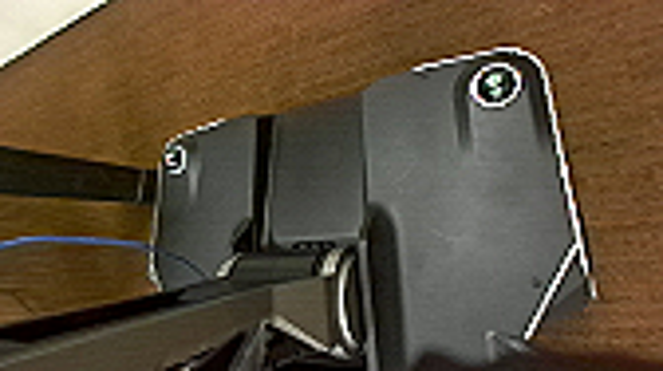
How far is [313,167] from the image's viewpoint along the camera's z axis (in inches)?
23.01

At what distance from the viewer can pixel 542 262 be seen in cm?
39.3

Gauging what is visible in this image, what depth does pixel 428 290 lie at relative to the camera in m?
0.428

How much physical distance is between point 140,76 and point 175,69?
0.188 metres

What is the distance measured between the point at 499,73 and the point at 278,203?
0.375 m

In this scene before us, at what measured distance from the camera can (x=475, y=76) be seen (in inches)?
17.87

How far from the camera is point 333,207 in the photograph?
21.38 inches

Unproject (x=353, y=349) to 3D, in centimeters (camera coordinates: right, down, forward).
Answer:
(2.6, 18.5, 39.9)

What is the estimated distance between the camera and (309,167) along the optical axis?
23.19 inches

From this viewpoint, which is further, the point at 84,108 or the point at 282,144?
the point at 84,108

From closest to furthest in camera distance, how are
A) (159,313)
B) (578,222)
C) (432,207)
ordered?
(159,313) → (578,222) → (432,207)

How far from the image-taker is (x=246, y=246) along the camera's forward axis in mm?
564

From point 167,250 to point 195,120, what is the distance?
39.7cm

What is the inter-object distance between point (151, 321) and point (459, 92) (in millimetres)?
425

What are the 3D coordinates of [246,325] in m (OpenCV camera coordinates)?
(-0.060, 0.101, 0.255)

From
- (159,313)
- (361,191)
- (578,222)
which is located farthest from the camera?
(361,191)

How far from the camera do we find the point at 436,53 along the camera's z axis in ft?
2.042

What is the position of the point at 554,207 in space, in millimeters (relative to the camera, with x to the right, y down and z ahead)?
(253, 25, 400)

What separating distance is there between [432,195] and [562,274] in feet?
0.534

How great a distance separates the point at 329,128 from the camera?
0.596 meters

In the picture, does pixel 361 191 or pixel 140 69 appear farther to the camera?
pixel 140 69

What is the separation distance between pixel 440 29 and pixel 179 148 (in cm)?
50.7

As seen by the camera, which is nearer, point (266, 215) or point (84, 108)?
point (266, 215)
